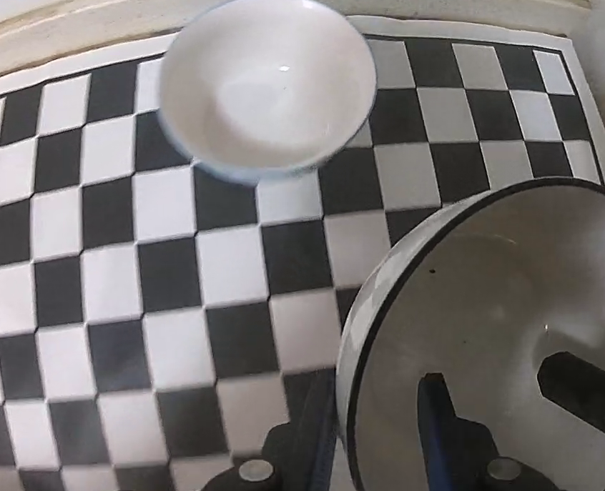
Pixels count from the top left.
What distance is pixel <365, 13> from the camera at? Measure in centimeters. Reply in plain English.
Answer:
It's about 31.0 centimeters away.
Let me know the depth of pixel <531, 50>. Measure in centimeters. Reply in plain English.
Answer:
Pixel <531, 50> sits about 31.4 centimeters away.
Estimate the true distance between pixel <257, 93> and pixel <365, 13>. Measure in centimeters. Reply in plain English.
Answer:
Somewhere around 12.0 centimeters.
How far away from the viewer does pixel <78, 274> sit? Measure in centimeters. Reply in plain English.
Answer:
The depth is 25.8 centimeters.
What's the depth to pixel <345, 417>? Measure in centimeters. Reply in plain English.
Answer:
The camera is 9.8 centimeters from pixel <345, 417>.
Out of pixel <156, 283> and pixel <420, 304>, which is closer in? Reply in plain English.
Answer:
That's pixel <420, 304>.
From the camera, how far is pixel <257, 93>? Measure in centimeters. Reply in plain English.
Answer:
Estimated at 27.2 centimeters.
